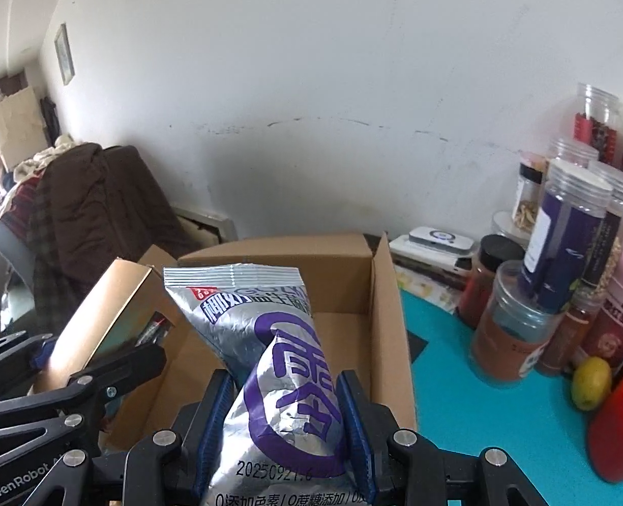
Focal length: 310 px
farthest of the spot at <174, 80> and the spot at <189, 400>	The spot at <174, 80>.
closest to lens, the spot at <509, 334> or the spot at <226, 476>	The spot at <226, 476>.
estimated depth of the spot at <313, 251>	0.342 meters.
